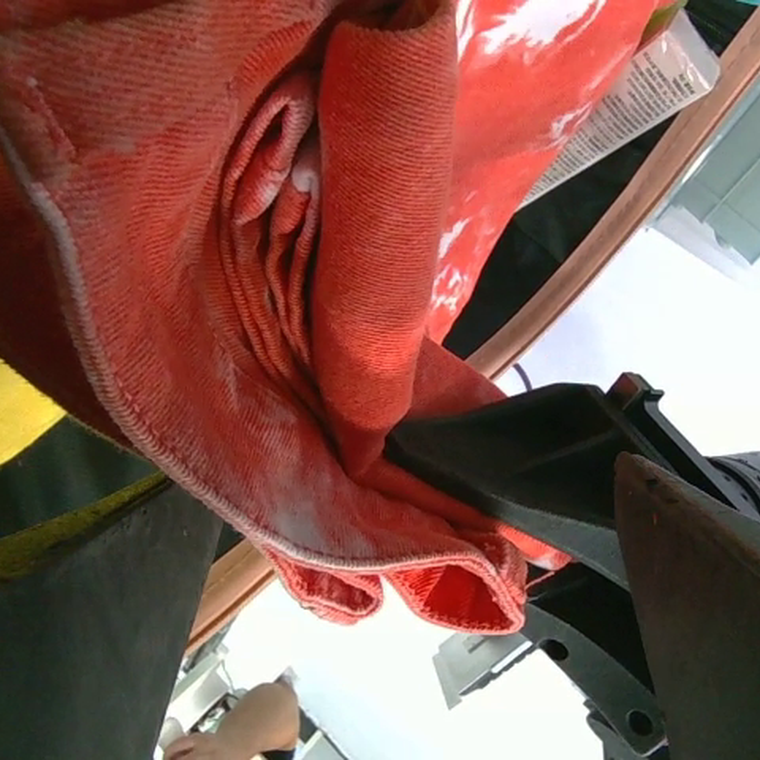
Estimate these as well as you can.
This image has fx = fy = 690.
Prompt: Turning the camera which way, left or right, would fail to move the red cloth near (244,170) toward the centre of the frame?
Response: Right.

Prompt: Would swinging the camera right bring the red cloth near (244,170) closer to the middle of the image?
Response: No.

